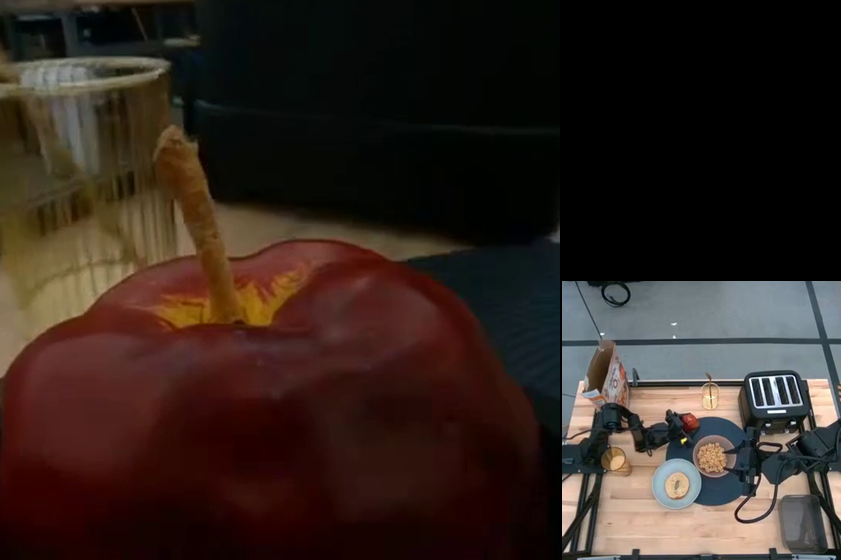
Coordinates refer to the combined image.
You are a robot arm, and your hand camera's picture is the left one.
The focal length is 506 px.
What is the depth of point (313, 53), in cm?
27.6
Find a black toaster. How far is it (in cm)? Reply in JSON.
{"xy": [395, 109], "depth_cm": 26.7}
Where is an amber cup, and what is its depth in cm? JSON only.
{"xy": [70, 186], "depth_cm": 18.2}
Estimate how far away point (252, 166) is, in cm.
32.3
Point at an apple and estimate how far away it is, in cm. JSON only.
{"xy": [263, 411], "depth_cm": 5.8}
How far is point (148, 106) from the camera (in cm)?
17.7
